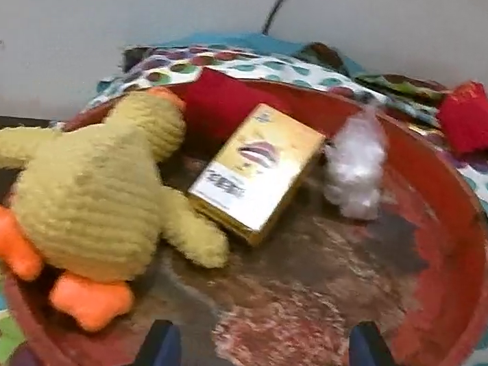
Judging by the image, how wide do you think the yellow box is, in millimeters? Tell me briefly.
Just about 56 mm.

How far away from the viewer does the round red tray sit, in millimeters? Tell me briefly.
Somewhere near 234 mm.

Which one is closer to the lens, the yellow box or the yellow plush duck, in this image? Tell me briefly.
That's the yellow plush duck.

